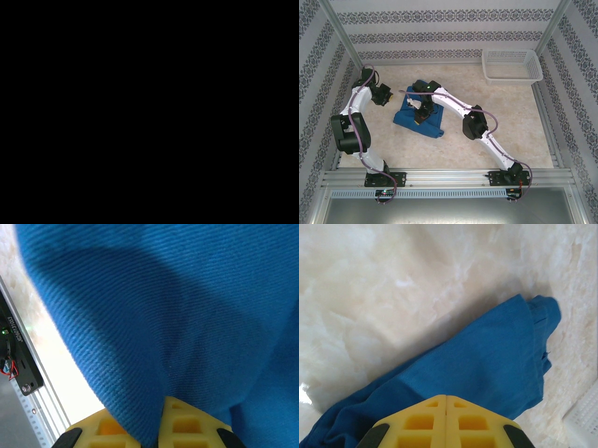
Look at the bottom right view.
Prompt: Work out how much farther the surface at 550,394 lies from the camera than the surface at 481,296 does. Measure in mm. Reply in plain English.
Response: The distance from the camera to the surface at 550,394 exceeds that to the surface at 481,296 by 210 mm.

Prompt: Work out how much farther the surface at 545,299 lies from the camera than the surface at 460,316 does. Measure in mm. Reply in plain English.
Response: The distance from the camera to the surface at 545,299 exceeds that to the surface at 460,316 by 43 mm.

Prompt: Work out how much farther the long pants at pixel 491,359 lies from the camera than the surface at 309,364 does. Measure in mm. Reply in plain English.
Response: The distance from the camera to the long pants at pixel 491,359 exceeds that to the surface at 309,364 by 76 mm.

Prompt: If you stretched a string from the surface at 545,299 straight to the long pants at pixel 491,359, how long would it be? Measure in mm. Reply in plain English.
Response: The estimated distance from the long pants at pixel 491,359 to the surface at 545,299 is 125 mm.

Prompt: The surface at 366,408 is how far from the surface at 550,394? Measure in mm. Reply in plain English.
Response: Measured in 3D, the distance from the surface at 550,394 to the surface at 366,408 is 425 mm.

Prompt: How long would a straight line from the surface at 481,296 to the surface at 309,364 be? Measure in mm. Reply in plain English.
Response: In the real scene, the surface at 481,296 and the surface at 309,364 are separated by 194 mm, point to point.

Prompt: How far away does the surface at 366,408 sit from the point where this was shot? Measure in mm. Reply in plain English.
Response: In this image, the depth of the surface at 366,408 is roughly 179 mm.

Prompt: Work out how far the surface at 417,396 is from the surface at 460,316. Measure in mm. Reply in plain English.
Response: The distance separating the surface at 417,396 and the surface at 460,316 is roughly 104 mm.

